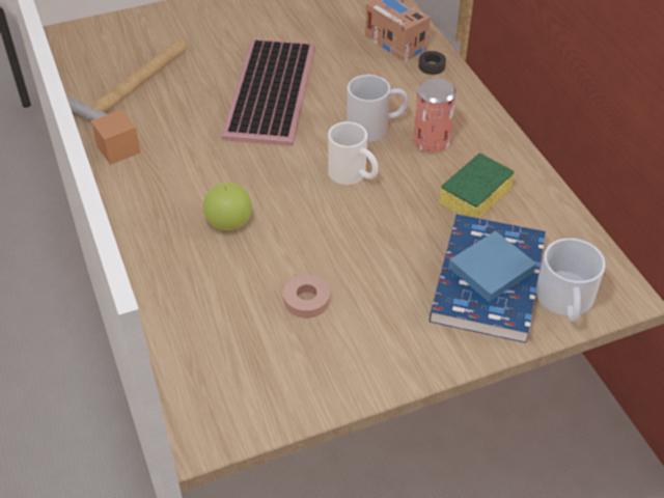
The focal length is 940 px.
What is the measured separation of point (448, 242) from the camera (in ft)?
4.956

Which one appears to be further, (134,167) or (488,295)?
(134,167)

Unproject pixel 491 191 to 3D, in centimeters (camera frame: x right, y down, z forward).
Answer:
(26.4, -9.5, 156.5)

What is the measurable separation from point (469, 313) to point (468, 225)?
0.184 metres

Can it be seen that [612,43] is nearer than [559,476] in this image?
Yes

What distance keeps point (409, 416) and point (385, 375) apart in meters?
0.879

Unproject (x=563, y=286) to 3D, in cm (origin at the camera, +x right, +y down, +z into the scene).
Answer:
(34.3, 5.6, 139.7)

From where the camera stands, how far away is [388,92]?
1659mm

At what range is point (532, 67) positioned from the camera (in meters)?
2.182

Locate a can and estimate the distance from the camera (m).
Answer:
(434, 115), 1.622 m

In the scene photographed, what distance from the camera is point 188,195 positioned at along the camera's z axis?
1614 mm

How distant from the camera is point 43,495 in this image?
207.0 centimetres

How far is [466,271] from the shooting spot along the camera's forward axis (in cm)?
144.0

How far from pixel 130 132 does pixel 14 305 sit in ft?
3.219

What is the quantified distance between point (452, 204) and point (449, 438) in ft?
2.570

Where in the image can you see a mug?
(349, 158)

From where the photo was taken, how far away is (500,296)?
143.4 centimetres

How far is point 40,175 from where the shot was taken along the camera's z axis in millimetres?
2764

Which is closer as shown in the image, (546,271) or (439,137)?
(546,271)
